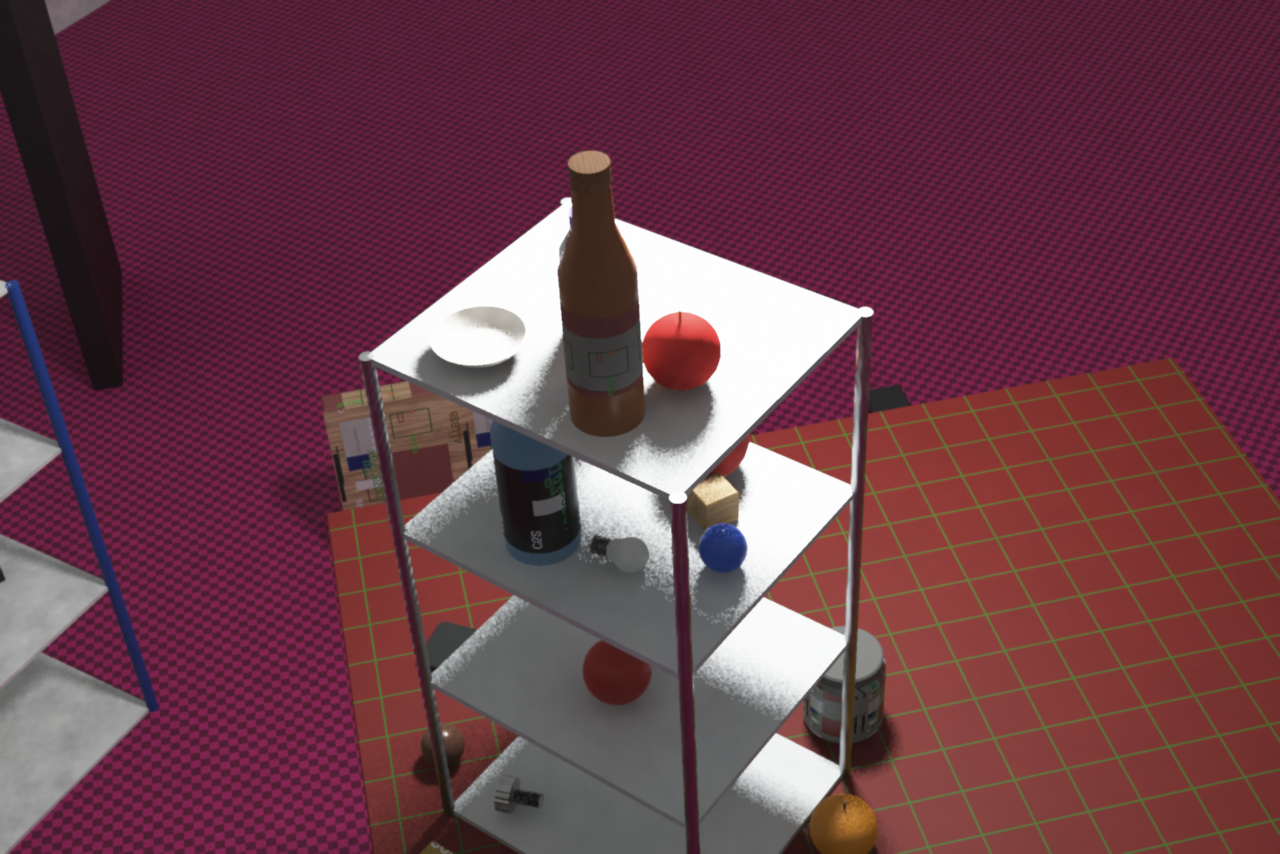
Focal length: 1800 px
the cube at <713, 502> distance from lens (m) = 1.58
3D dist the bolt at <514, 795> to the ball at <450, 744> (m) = 0.10
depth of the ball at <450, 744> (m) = 1.90
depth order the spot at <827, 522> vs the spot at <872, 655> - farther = spot at <872, 655>
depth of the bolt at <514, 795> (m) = 1.86
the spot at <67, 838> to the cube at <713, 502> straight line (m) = 1.81
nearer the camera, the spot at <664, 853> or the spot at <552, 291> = spot at <552, 291>
